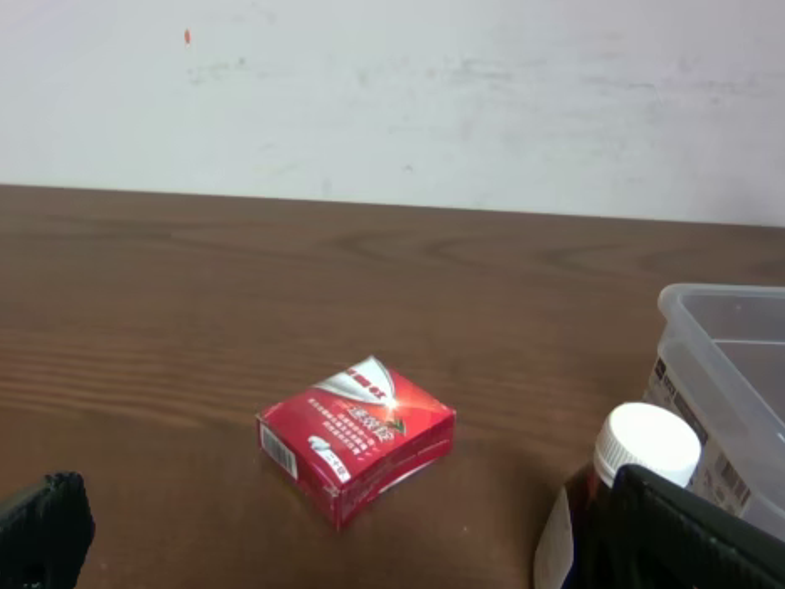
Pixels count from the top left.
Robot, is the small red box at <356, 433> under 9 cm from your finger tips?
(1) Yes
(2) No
2
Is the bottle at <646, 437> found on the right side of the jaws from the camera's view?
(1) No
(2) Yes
2
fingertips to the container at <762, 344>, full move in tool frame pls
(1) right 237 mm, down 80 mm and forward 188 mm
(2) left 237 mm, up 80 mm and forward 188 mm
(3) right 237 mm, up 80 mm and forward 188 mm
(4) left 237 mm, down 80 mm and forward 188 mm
1
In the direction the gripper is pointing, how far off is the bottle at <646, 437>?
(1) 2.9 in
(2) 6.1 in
1
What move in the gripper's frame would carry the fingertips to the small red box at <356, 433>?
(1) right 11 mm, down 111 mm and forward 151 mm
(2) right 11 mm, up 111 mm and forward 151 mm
1
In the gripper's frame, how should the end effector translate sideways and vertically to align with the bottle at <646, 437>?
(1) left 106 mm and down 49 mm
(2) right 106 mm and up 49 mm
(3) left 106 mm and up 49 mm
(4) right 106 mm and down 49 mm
4
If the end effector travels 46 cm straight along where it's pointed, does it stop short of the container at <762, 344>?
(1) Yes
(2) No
2
